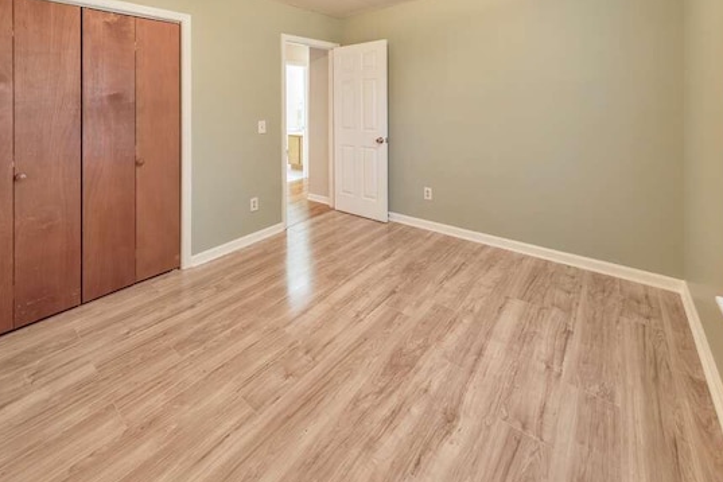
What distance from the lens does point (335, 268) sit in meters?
3.51

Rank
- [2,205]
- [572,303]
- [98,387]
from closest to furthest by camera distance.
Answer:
[98,387] < [2,205] < [572,303]

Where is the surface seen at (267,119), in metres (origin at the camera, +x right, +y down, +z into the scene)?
(-0.95, -1.22, 4.16)

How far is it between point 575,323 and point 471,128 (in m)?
2.23

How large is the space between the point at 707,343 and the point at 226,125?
3704 mm

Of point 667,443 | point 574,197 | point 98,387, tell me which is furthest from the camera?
point 574,197

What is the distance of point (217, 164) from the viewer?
3.69m

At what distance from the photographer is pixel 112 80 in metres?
2.81

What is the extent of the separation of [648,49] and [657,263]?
60.9 inches

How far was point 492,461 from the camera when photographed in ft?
4.96

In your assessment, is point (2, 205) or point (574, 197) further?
point (574, 197)

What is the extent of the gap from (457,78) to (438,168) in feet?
2.93

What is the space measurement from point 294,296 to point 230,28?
2459 mm

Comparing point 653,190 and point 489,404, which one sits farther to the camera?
point 653,190

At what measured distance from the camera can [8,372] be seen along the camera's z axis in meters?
2.03

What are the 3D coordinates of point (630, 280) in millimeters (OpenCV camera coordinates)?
(2085, 310, 3276)

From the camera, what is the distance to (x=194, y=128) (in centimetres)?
344

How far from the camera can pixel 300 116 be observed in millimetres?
10021

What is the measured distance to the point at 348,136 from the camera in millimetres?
5088

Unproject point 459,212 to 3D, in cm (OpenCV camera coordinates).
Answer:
(102, -30, 435)

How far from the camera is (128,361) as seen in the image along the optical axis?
213cm

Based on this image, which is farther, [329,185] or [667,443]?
[329,185]

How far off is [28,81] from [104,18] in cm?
70
